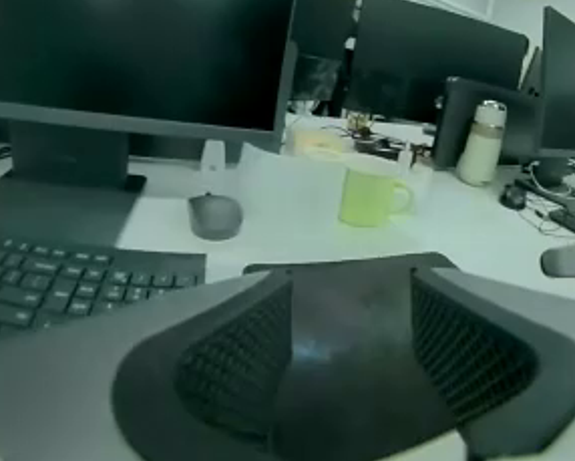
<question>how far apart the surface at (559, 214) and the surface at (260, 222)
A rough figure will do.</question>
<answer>57 centimeters.</answer>
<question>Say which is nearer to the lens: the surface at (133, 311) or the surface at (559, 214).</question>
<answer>The surface at (133, 311).</answer>
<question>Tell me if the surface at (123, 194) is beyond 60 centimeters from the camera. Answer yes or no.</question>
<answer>No.</answer>
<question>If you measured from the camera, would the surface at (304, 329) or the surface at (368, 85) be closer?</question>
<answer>The surface at (304, 329).</answer>
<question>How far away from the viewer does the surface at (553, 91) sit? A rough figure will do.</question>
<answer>42 centimeters.</answer>
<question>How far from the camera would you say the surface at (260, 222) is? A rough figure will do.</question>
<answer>42 centimeters.</answer>
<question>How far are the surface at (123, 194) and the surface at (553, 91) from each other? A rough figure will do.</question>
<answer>79 centimeters.</answer>
